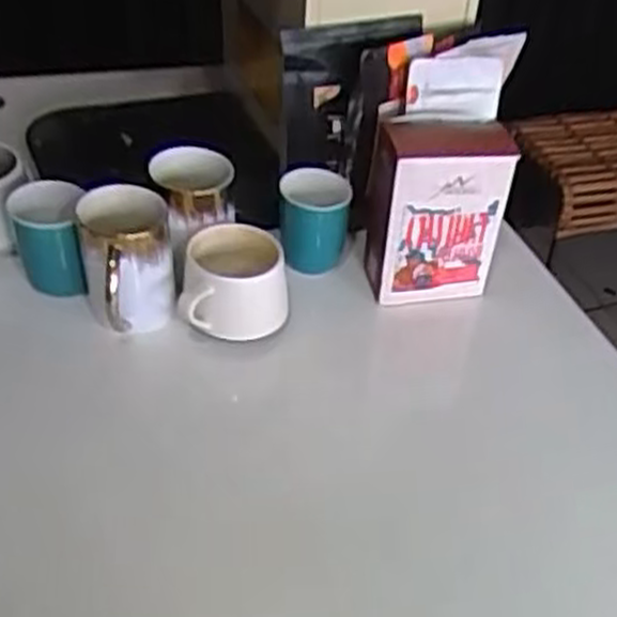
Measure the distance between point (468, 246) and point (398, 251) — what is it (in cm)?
6.9

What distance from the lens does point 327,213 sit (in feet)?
2.611

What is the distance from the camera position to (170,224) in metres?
0.767

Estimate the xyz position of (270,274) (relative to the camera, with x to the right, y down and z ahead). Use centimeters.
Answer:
(-2.9, -2.6, 72.9)

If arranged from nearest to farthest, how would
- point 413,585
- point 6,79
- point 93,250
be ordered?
1. point 93,250
2. point 413,585
3. point 6,79

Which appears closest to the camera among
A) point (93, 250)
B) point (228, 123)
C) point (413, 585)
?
point (93, 250)

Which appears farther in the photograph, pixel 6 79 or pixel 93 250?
pixel 6 79

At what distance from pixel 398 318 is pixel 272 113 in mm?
261

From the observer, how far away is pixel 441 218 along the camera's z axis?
2.500 ft

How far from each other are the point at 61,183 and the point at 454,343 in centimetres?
38.0

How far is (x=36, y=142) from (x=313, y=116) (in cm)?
28.0

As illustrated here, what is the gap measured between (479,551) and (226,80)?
2.170 ft

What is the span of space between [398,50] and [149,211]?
25.5 centimetres

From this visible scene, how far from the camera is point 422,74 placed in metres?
0.782

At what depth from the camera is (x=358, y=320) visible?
83.3 cm

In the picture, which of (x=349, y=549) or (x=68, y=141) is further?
(x=68, y=141)

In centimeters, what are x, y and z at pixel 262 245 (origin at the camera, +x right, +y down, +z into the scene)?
(-3.7, -5.2, 76.6)

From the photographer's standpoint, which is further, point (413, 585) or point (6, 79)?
point (6, 79)

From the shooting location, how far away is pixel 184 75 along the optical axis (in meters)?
1.158

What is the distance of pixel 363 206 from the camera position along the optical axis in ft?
2.796

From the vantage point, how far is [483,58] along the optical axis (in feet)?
2.606

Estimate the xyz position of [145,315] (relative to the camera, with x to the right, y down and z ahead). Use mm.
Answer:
(-134, 9, 747)

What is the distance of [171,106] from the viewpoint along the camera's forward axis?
0.941 m
